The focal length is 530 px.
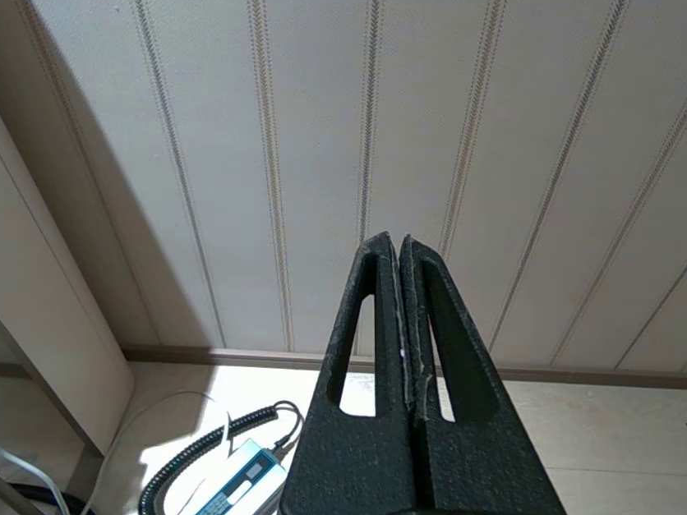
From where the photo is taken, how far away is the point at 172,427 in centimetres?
73.4

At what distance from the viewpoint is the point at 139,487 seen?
67.3 cm

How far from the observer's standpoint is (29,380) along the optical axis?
2.610 feet

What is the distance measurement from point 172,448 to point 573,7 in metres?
0.674

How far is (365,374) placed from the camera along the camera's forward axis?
0.742 metres

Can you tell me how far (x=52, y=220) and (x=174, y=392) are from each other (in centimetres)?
31.5

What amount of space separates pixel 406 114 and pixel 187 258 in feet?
1.080

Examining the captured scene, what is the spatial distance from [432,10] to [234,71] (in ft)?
0.571

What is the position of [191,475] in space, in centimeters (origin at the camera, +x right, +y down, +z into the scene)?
(-19.1, 27.5, 66.1)

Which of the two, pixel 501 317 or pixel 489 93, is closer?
pixel 489 93

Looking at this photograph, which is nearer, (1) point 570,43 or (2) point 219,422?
(1) point 570,43

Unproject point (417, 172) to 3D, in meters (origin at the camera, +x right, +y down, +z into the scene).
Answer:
(0.072, -0.082, 0.516)

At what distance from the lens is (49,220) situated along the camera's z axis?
57.0 cm

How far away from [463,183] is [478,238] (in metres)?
0.076

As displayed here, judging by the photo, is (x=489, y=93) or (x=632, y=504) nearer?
(x=489, y=93)

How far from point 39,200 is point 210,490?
0.382 meters

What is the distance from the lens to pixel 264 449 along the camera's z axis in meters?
0.639

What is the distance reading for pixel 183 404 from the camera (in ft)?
2.484

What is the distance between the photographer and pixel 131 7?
439 mm

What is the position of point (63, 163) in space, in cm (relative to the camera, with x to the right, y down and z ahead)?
(-29.5, -10.0, 56.7)

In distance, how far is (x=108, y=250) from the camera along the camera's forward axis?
658mm
